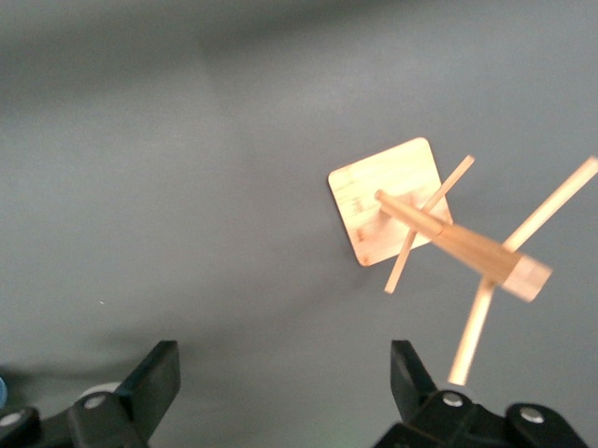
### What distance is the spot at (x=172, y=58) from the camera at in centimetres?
51.5

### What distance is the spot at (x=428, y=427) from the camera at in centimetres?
9.4

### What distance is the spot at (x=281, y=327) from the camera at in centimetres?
60.2

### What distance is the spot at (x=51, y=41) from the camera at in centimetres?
50.5

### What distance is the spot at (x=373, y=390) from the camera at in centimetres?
63.2

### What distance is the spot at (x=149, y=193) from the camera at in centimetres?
55.1

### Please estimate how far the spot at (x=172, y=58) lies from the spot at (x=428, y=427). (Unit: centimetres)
55.8

